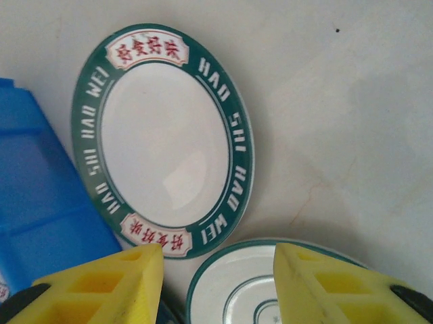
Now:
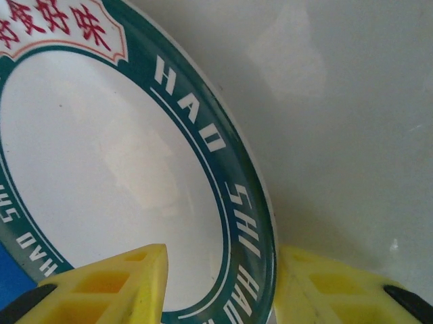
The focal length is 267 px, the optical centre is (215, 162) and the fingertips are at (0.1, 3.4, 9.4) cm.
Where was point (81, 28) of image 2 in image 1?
[166, 50]
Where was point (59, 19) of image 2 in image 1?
[156, 47]
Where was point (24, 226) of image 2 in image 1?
[102, 178]
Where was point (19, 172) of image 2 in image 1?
[108, 140]
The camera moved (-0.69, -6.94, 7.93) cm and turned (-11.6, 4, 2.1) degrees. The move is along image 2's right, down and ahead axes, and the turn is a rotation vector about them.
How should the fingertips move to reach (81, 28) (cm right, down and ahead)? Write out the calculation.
In image 1: (166, 50)
Lens distortion: small
Without the rotation = (166, 50) rotated by (11.6, -4, -2.1) degrees = (134, -21)
Parallax in x = 134 - 81 = 53 px
Pixels from centre = 134 - 215 = -81 px
Depth = (focal length * move right - pixels from centre * move ahead) / parallax = (267 * (-0.69) - (-81) * 7.93) / 53 = (-184.23 - (-642.33)) / 53 = 458.1 / 53 = 8.6 cm
Right of the camera = (x - centre x) * depth / focal length = (81 - 215) * 8.6 / 267 = -4.3 cm
Down from the camera = (y - centre y) * depth / focal length = (28 - 162) * 8.6 / 267 = -4.3 cm
Offset = (right, down, depth) - fingertips = (-4.3, -4.3, 8.6) - (0.1, 3.4, 9.4) = (-4.4, -7.7, -0.8) cm
Between the fingers? no
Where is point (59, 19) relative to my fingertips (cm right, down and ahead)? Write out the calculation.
In image 1: (156, 47)
Lens distortion: small
Without the rotation = (156, 47) rotated by (11.6, -4, -2.1) degrees = (122, -25)
Parallax in x = 122 - 59 = 63 px
Pixels from centre = 122 - 215 = -93 px
Depth = (focal length * move right - pixels from centre * move ahead) / parallax = (267 * (-0.69) - (-93) * 7.93) / 63 = (-184.23 - (-737.49)) / 63 = 553.26 / 63 = 8.8 cm
Right of the camera = (x - centre x) * depth / focal length = (59 - 215) * 8.8 / 267 = -5.1 cm
Down from the camera = (y - centre y) * depth / focal length = (19 - 162) * 8.8 / 267 = -4.7 cm
Offset = (right, down, depth) - fingertips = (-5.1, -4.7, 8.8) - (0.1, 3.4, 9.4) = (-5.2, -8.1, -0.6) cm
Between the fingers? no
